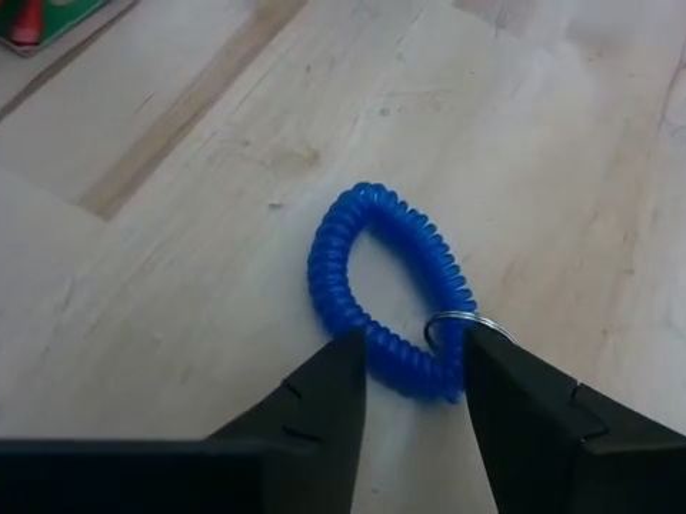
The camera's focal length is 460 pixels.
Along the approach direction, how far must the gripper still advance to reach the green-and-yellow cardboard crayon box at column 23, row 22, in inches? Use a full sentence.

Depth-wise, along the approach, the green-and-yellow cardboard crayon box at column 23, row 22 lies in front of the fingers by 2.2 inches.

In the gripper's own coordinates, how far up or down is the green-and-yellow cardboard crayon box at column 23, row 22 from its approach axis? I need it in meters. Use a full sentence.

The up/down offset of the green-and-yellow cardboard crayon box at column 23, row 22 from the tool axis, in gripper coordinates, is 0.076 meters up.

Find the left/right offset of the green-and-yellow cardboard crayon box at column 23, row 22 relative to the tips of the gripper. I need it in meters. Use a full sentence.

The off-center distance of the green-and-yellow cardboard crayon box at column 23, row 22 from the gripper centerline is 0.115 meters left.

